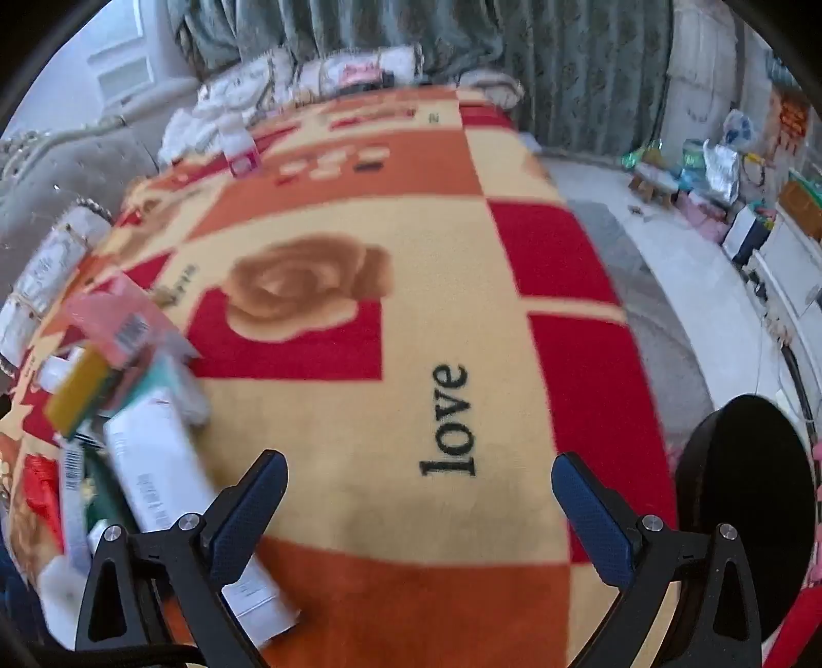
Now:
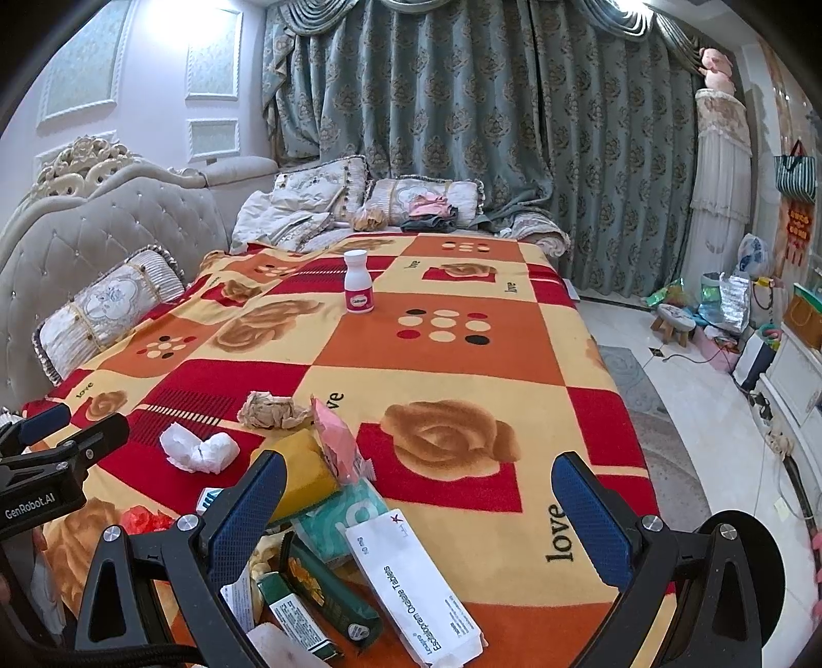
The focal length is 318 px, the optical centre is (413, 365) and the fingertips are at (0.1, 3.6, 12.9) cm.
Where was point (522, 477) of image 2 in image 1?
[390, 321]
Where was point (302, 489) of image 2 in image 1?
[69, 384]
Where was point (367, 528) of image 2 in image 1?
[125, 419]
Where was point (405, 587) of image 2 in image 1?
[164, 500]
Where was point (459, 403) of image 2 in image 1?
[320, 235]
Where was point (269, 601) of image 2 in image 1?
[89, 531]
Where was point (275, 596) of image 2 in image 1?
[89, 524]
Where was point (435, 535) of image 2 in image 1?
[244, 421]
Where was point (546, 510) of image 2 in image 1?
[428, 375]
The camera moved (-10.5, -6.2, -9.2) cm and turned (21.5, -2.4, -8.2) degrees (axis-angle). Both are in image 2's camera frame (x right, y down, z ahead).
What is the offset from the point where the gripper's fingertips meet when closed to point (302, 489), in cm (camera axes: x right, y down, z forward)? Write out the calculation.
Same point in image 1: (69, 384)
Lens distortion: too large to triangulate
Depth by eye ≈ 18.6 cm
Right of the camera ≈ -7.2 cm
Down from the camera ≈ 8.0 cm
Offset = (right, down, depth) - fingertips = (-7.2, 8.0, 18.6) - (0.1, 3.6, 12.9) = (-7.3, 4.4, 5.7) cm
Between the fingers? no
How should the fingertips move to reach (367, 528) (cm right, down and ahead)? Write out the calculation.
Same point in image 1: (125, 419)
Lens distortion: too large to triangulate
Depth by eye ≈ 18.8 cm
Right of the camera ≈ -3.1 cm
Down from the camera ≈ 10.7 cm
Offset = (right, down, depth) - fingertips = (-3.1, 10.7, 18.8) - (0.1, 3.6, 12.9) = (-3.2, 7.1, 5.9) cm
Between the fingers? no
